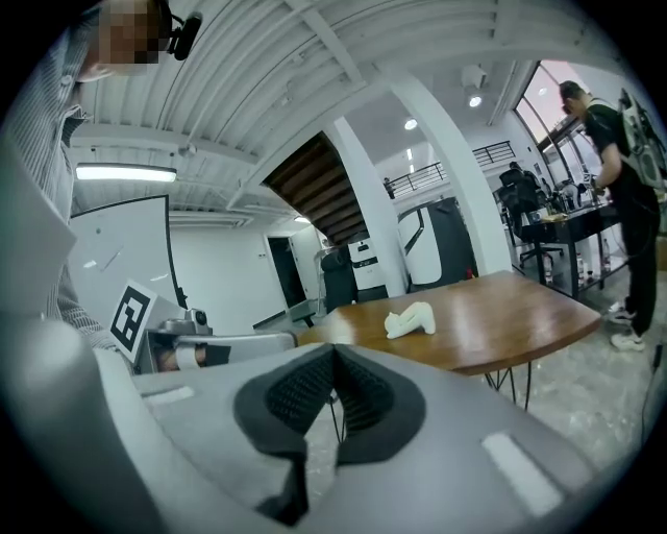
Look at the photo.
the surface at column 271, row 208 to the soap at column 412, row 320 depth separation: 2.7 metres.
the surface at column 263, row 145 z-depth: 1.8 metres.
3D dist the surface at column 356, row 241 to the soap at column 412, row 320: 1.9 metres.
additional distance the surface at column 417, row 158 beyond the surface at column 283, row 121: 4.1 metres.
the surface at column 356, row 241 camera range: 2.3 metres.
the surface at column 289, row 244 z distance from camera: 4.4 metres.
